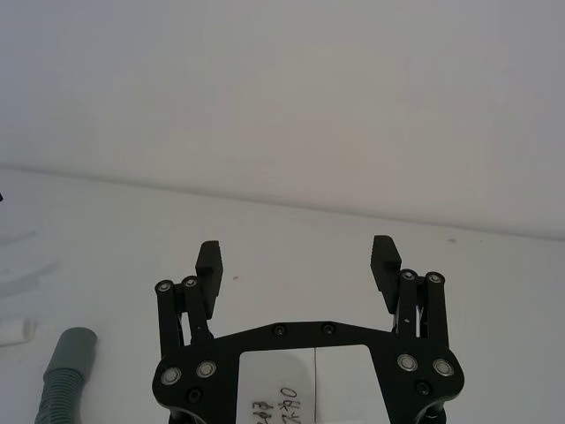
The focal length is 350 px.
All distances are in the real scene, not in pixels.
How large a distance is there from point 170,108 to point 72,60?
0.145 metres

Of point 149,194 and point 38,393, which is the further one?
point 149,194

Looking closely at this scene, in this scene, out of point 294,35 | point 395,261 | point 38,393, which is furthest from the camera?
point 294,35

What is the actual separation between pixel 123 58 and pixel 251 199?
282 millimetres

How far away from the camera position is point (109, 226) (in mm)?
495

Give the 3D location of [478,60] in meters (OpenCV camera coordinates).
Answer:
(0.234, -0.183, 0.414)

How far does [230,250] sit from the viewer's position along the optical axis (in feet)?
1.582

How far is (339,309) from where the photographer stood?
399 mm

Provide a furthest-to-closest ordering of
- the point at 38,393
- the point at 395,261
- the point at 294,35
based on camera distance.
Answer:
1. the point at 294,35
2. the point at 38,393
3. the point at 395,261

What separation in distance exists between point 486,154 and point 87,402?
1.777 ft

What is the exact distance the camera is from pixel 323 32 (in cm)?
42.8

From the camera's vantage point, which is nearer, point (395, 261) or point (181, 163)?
point (395, 261)

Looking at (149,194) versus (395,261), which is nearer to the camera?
(395,261)

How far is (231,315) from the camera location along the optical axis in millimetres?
390

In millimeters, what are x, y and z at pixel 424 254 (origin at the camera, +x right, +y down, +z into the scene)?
(201, 62, 498)

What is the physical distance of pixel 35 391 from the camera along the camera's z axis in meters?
0.300

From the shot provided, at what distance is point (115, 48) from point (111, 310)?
1.136 feet

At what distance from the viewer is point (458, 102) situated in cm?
44.7

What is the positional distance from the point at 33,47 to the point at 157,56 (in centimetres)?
17.5

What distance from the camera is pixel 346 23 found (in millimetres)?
414

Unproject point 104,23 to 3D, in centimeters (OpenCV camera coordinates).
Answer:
(-23.4, -24.6, 44.7)

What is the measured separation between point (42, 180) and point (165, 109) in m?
0.261

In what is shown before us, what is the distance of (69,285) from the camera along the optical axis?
1.333 feet
